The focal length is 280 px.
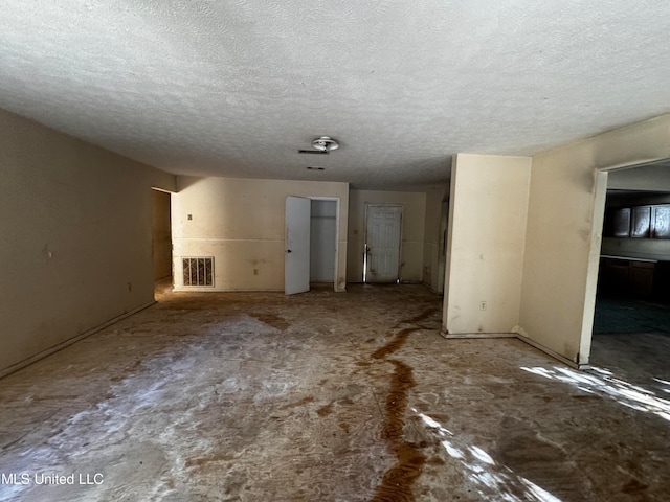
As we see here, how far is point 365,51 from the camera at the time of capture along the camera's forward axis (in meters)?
1.48

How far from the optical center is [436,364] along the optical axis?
2979mm

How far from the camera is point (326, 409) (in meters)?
2.20

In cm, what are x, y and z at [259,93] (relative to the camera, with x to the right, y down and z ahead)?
(-54, -112, 201)

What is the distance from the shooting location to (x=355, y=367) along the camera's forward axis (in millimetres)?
2875

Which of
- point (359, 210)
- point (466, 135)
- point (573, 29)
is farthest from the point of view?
point (359, 210)

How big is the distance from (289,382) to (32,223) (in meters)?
2.89

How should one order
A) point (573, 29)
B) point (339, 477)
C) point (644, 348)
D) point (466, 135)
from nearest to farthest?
point (573, 29) < point (339, 477) < point (466, 135) < point (644, 348)

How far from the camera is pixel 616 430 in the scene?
6.63 ft

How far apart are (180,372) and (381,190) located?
571cm

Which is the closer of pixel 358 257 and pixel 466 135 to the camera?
pixel 466 135

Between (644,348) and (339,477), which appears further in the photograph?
(644,348)

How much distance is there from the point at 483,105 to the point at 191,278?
5827 millimetres

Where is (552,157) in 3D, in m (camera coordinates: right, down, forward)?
(2.56, -1.10, 3.32)

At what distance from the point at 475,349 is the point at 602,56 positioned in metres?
2.93

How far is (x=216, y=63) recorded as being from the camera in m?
1.63

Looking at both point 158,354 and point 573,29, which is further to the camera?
point 158,354

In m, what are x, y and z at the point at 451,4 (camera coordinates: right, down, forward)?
(0.48, -1.02, 1.16)

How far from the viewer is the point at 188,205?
574 centimetres

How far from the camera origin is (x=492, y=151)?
11.1 feet

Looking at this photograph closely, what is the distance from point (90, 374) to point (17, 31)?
2.63 metres

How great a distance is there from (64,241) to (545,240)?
553cm

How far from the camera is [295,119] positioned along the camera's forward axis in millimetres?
2502
